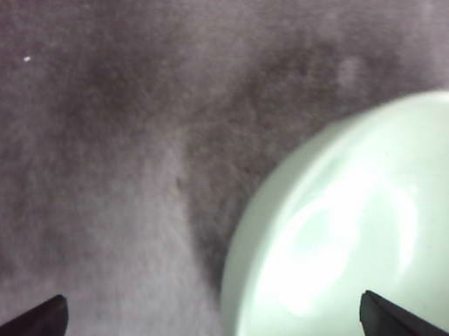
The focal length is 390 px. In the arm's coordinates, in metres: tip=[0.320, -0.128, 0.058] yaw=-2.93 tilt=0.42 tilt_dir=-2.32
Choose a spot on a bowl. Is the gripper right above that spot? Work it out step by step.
Bowl: at (367, 260)
Where the gripper would land: (218, 304)
Error right in the picture ≈ 0.083 m
Error up in the picture ≈ 0.000 m
Picture right, in the arm's axes = (cos(yaw), sin(yaw)) = (cos(-2.93), sin(-2.93)) = (-0.978, -0.210)
Picture up, in the arm's axes = (-sin(yaw), cos(yaw)) = (0.210, -0.978)
Move = error right · picture right + error up · picture up = 0.083 · (-0.978, -0.210) + 0.000 · (0.210, -0.978) = (-0.081, -0.017) m
New position = tip + move = (0.320, -0.128) + (-0.081, -0.017) = (0.239, -0.145) m
Length of the move = √((-0.081)² + (-0.017)²) = 0.083 m
Lined up (within 0.02 m)? 0.083 ≥ 0.02, so no
